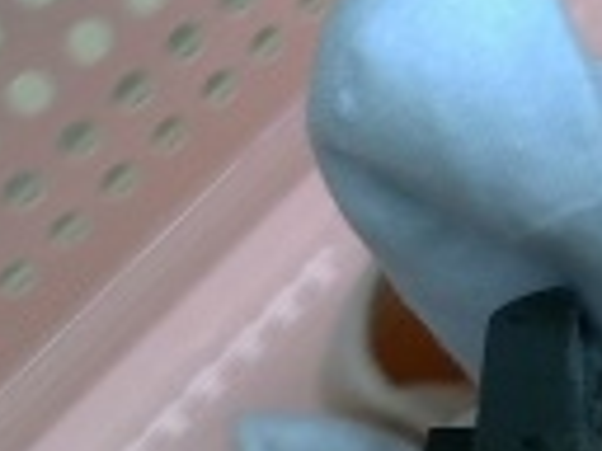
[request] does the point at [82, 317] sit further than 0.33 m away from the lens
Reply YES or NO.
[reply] NO
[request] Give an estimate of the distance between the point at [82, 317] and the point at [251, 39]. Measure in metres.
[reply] ~0.074 m
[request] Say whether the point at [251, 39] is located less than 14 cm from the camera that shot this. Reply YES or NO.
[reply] NO
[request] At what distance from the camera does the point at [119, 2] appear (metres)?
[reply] ~0.219 m
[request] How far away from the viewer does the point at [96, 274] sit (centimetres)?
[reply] ~25.0 cm
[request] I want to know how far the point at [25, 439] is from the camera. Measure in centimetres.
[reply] ~24.4 cm
